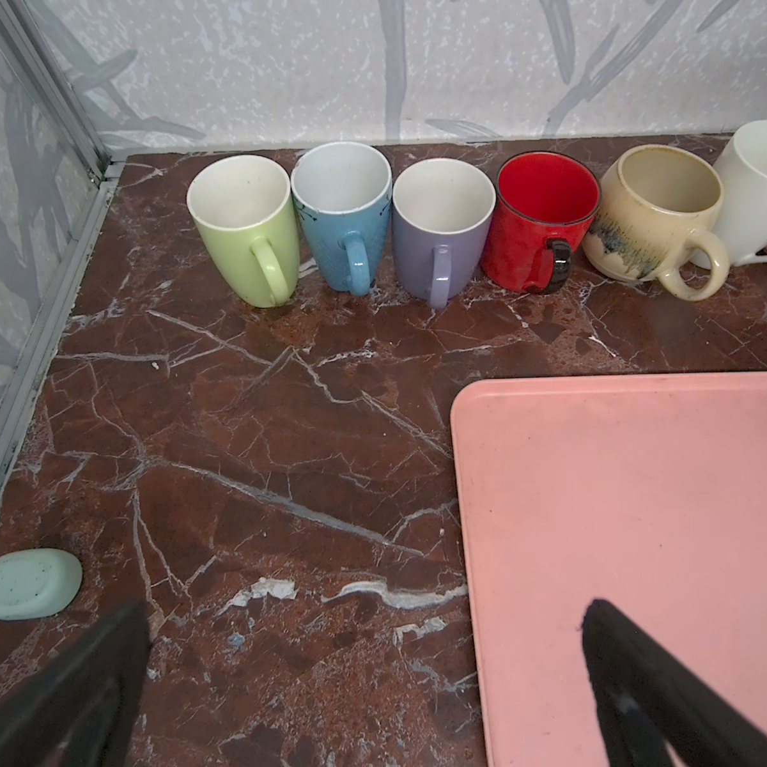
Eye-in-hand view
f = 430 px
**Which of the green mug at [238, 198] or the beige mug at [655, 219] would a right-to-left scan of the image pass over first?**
the beige mug

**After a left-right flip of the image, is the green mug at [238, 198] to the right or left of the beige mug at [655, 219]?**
right

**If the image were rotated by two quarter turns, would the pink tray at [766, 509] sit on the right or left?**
left

